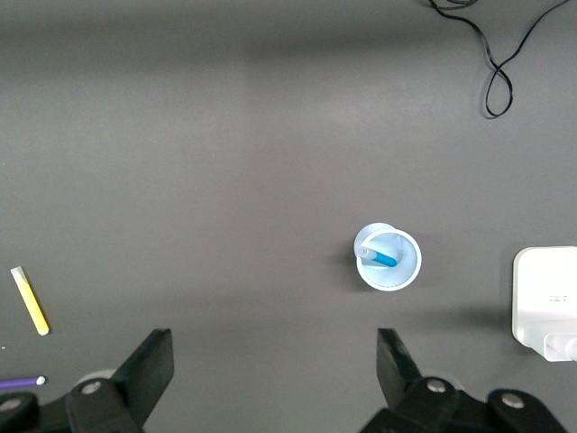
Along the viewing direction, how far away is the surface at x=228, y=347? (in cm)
62.5
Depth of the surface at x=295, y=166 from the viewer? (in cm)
58.4
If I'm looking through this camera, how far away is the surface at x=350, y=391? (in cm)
62.1
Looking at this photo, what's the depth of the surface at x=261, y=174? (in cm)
58.8
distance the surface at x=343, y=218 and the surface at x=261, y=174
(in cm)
15.7
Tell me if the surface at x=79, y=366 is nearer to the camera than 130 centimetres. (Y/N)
Y
